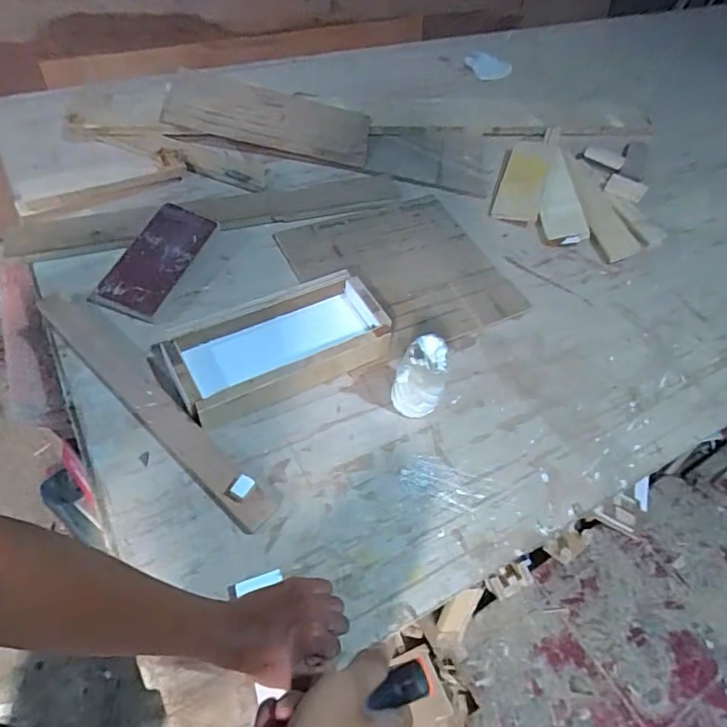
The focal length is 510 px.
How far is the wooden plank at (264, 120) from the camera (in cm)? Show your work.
Edge pixels: (163, 100), (368, 137)
Actual span ≈ 39.3 cm
Span in pixels = √((368 − 163)² + (137 − 100)²) = 208 px
Distance = focal length × actual span / span in pixels = 510 × 39.3 / 208 = 96.4 cm
